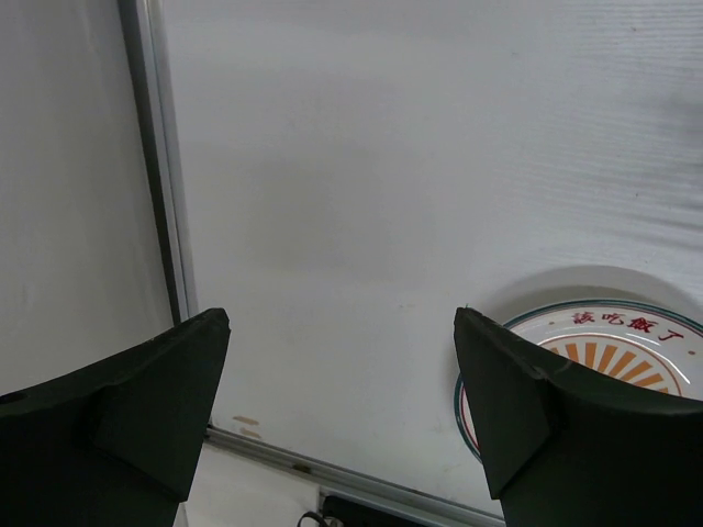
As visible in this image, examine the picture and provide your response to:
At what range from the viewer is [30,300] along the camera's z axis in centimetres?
33.8

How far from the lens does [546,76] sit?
0.255 meters

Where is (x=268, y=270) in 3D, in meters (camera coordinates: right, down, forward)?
(-0.076, 0.001, 0.380)

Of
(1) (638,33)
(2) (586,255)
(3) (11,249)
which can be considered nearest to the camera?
(1) (638,33)

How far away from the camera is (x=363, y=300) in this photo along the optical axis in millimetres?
361

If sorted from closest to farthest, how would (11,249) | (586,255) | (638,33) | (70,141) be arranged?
(638,33) < (586,255) < (11,249) < (70,141)

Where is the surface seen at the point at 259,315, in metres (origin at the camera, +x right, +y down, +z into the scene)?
(-0.089, 0.043, 0.405)

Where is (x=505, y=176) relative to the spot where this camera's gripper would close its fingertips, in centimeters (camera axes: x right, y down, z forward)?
(10.7, -7.9, 13.6)

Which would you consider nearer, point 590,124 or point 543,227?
point 590,124

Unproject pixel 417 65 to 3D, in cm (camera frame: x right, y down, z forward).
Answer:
(4.1, -13.1, 27.5)

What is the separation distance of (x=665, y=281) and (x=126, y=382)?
320 mm

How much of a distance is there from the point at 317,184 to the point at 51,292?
242mm

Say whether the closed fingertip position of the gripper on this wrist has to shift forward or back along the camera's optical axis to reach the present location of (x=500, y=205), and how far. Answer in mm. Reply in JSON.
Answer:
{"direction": "forward", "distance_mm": 145}

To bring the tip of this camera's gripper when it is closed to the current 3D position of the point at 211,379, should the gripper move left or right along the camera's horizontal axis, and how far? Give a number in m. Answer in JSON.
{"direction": "left", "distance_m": 0.038}

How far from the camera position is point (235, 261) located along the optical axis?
38.7 cm

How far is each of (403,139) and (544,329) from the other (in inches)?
6.91

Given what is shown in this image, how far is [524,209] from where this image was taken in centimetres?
29.1

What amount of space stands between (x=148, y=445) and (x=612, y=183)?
0.287 meters

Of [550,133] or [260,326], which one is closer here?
[550,133]

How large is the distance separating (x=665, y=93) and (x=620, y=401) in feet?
0.824

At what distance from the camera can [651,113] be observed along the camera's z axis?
24.7 centimetres

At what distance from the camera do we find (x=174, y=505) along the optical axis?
10.5cm

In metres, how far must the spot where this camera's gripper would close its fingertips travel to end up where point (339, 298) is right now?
0.219

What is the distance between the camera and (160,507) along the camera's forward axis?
9.8 centimetres

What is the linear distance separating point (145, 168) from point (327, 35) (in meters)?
0.240

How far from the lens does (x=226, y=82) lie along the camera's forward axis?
1.048 ft

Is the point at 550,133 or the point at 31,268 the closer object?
the point at 550,133
